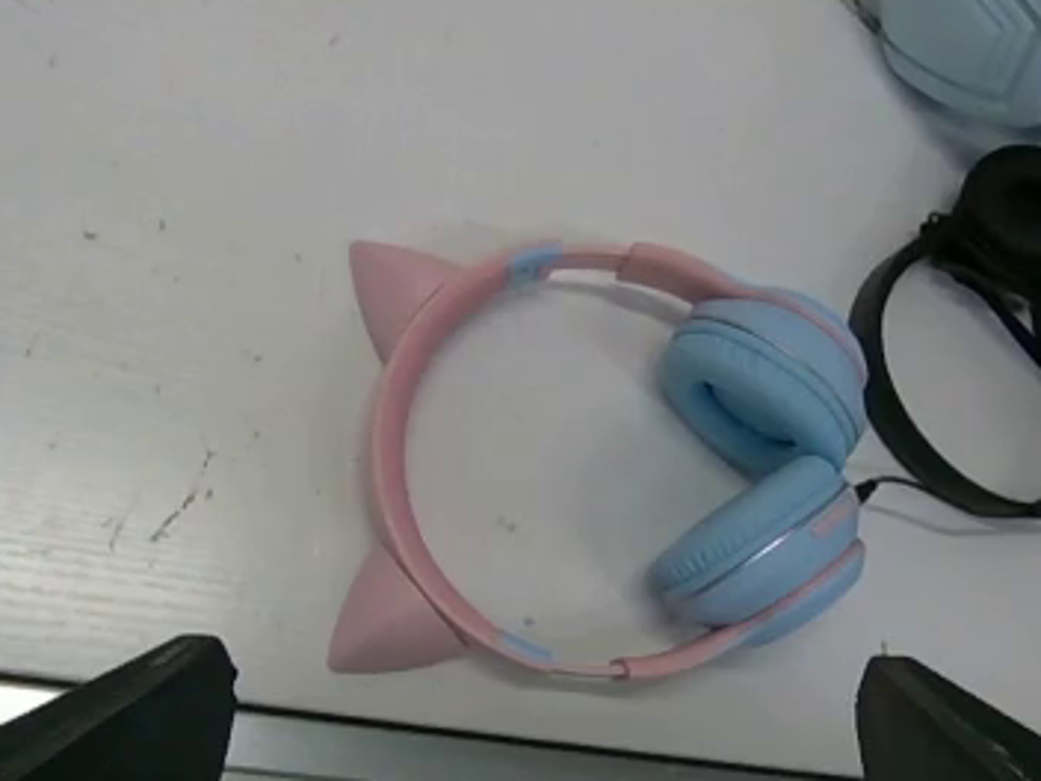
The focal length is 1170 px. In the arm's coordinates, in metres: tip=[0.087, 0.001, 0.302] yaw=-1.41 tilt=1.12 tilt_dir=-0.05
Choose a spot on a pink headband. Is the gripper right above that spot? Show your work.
Pink headband: pixel (403, 616)
Where the gripper would land: (245, 726)
Error right in the picture: about 0.054 m
Error up in the picture: about 0.041 m
Picture right, in the arm's axes = (cos(yaw), sin(yaw)) = (cos(-1.41), sin(-1.41)) = (0.160, -0.987)
Picture up, in the arm's axes = (-sin(yaw), cos(yaw)) = (0.987, 0.160)
Move = error right * picture right + error up * picture up = 0.054 * (0.160, -0.987) + 0.041 * (0.987, 0.160) = (0.049, -0.047) m
Goal = tip + move = (0.087, 0.001) + (0.049, -0.047) = (0.136, -0.046) m
Distance to move = sqrt(0.049^2 + (-0.047)^2) = 0.068 m
Lined up (within 0.02 m)? 0.068 >= 0.02, so no
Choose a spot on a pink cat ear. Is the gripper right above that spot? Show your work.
Pink cat ear: pixel (397, 276)
Where the gripper would land: (245, 726)
Error right in the picture: about 0.048 m
Error up in the picture: about 0.180 m
Picture right, in the arm's axes = (cos(yaw), sin(yaw)) = (cos(-1.41), sin(-1.41)) = (0.160, -0.987)
Picture up, in the arm's axes = (-sin(yaw), cos(yaw)) = (0.987, 0.160)
Move = error right * picture right + error up * picture up = 0.048 * (0.160, -0.987) + 0.180 * (0.987, 0.160) = (0.185, -0.019) m
Goal = tip + move = (0.087, 0.001) + (0.185, -0.019) = (0.272, -0.018) m
Distance to move = sqrt(0.185^2 + (-0.019)^2) = 0.186 m
Lined up (within 0.02 m)? 0.186 >= 0.02, so no
